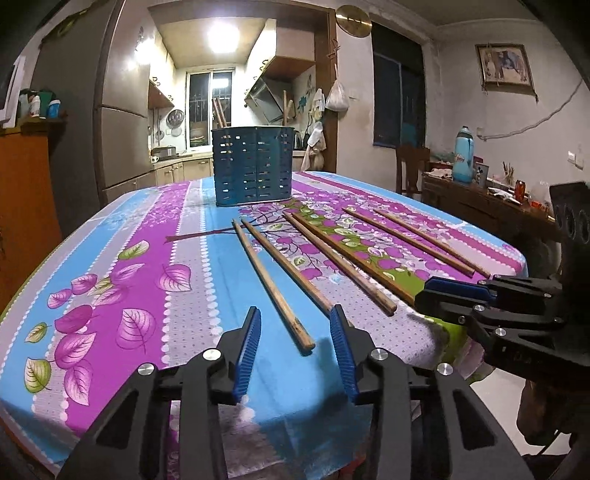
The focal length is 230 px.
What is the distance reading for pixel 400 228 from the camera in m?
0.30

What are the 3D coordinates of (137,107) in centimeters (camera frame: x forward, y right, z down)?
(79.5, -82.3, -75.4)

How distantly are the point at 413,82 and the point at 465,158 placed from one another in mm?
1364

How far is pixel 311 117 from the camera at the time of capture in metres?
1.68

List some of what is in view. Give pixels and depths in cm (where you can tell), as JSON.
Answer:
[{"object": "cluttered side table", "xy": [490, 199]}, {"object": "blue slotted utensil holder", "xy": [253, 166], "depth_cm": 36.7}, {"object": "floral tablecloth", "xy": [121, 266], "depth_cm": 19.4}]

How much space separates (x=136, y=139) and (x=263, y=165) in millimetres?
1014

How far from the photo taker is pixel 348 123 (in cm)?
150.0

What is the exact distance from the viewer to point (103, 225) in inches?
12.48

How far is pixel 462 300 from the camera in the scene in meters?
0.12

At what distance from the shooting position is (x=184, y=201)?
0.43 metres

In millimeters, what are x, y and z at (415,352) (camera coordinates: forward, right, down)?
(114, 74, 61)

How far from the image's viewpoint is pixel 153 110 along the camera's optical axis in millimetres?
2420

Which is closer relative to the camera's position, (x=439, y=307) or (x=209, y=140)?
(x=439, y=307)

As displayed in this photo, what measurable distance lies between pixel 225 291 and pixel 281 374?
0.09 metres

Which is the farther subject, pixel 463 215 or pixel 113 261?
pixel 463 215

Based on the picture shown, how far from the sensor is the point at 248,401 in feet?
0.30

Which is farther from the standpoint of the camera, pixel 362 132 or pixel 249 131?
pixel 362 132

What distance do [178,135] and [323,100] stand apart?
8.235 ft
